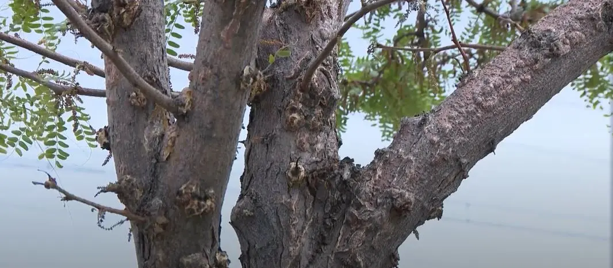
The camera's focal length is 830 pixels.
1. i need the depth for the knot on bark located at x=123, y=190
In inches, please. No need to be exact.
about 51 inches
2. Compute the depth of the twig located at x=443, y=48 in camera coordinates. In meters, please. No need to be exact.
about 1.41 meters
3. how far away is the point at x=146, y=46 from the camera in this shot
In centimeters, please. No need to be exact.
about 135 centimeters
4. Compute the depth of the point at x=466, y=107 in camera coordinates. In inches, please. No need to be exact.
about 54 inches
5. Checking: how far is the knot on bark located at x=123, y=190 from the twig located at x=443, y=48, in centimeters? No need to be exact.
about 58 centimeters
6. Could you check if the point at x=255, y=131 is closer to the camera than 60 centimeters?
no
